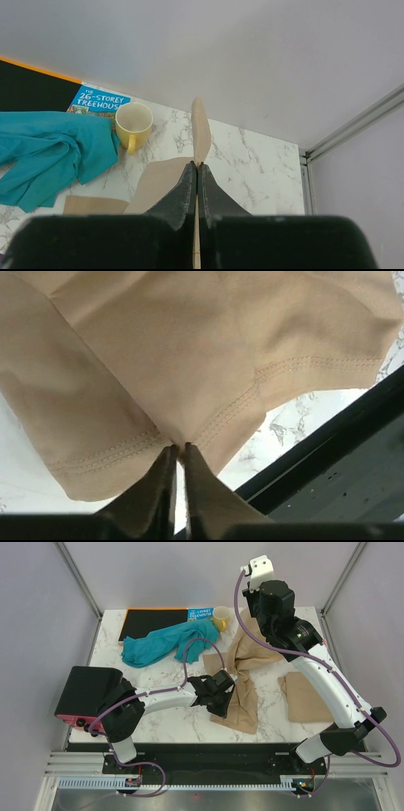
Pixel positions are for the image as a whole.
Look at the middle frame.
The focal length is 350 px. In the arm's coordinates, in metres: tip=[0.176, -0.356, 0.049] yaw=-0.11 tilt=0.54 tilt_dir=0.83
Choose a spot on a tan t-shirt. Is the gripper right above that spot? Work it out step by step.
Tan t-shirt: pixel (188, 344)
Where the gripper would land: (154, 413)
Error right in the picture ≈ 0.007 m
Error up in the picture ≈ 0.044 m
Picture right, in the arm's axes = (cos(yaw), sin(yaw)) = (cos(-0.11), sin(-0.11)) = (0.994, -0.110)
Picture up, in the arm's axes = (-sin(yaw), cos(yaw)) = (0.110, 0.994)
Move = error right × picture right + error up × picture up = 0.007 × (0.994, -0.110) + 0.044 × (0.110, 0.994) = (0.012, 0.043) m
New position = tip + move = (0.176, -0.356) + (0.012, 0.043) = (0.188, -0.313) m
Length of the move = √(0.012² + 0.043²) = 0.045 m
Lined up (within 0.02 m)? 0.045 ≥ 0.02, so no
